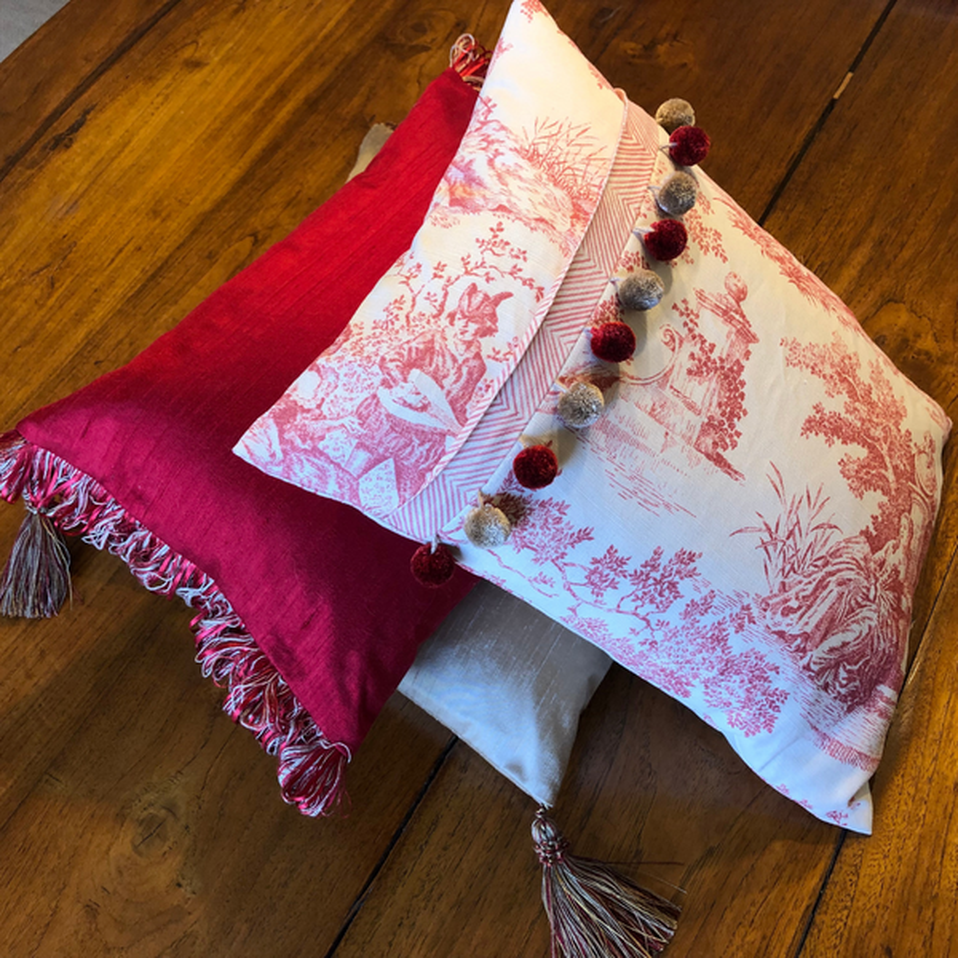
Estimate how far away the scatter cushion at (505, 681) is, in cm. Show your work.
Edges: (421, 648), (573, 744)
Physical size ~ 17.3 cm
Apparent size = sqrt((573 - 421)**2 + (744 - 648)**2) = 180 px
Focal length ~ 800 px
Depth = focal length * physical size / apparent size = 800 * 17.3 / 180 = 76.9 cm
